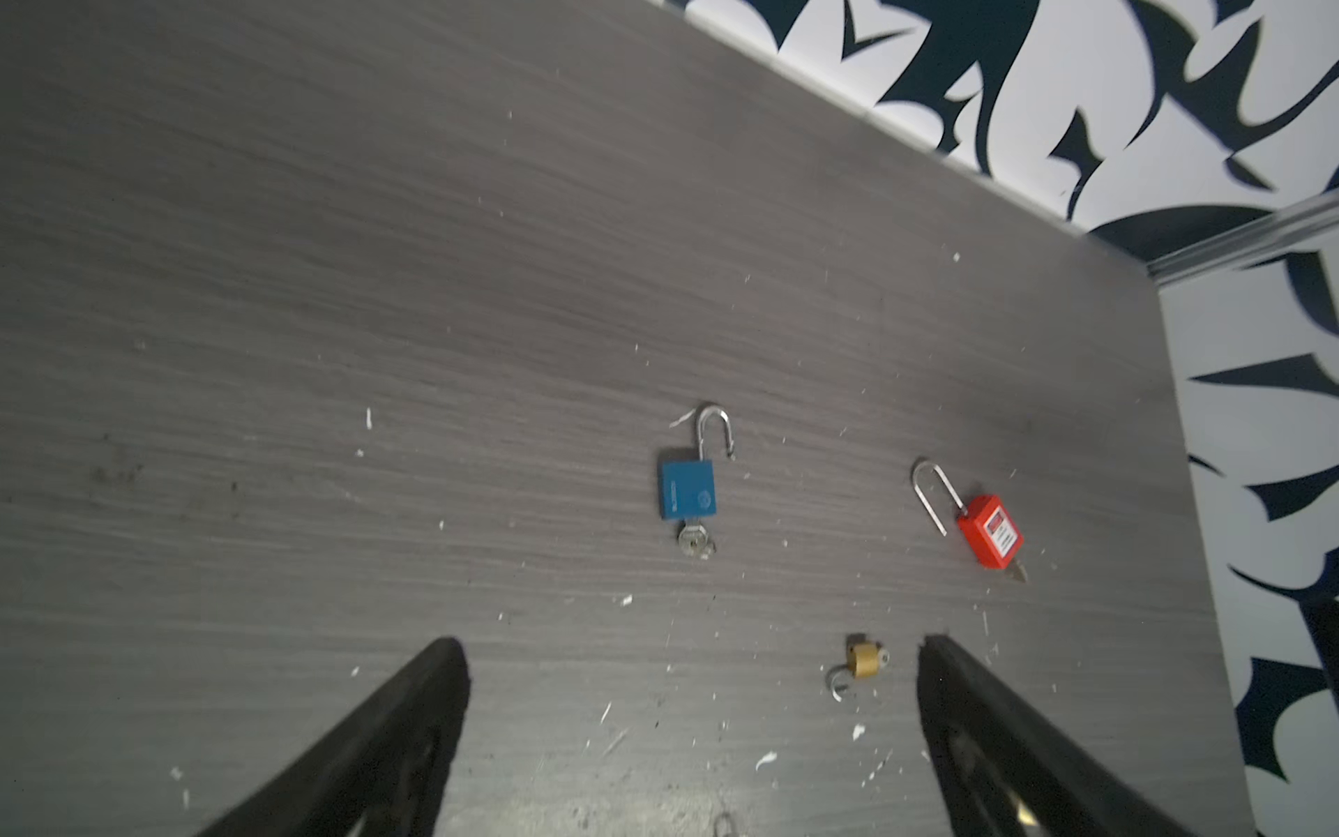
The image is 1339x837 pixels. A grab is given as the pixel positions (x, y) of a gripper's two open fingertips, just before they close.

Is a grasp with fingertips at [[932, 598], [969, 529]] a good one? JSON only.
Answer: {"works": false, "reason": "finger_hits_object"}

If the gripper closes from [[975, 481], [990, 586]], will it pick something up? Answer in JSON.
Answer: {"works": true}

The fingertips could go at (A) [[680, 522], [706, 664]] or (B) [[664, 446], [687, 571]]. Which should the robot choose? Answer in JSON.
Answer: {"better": "B", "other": "finger_hits_object"}

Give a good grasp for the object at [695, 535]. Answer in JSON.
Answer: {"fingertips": [[643, 507], [723, 498]]}

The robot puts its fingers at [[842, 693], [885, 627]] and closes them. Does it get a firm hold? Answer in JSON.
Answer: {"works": true}

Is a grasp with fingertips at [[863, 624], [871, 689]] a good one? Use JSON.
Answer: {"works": true}

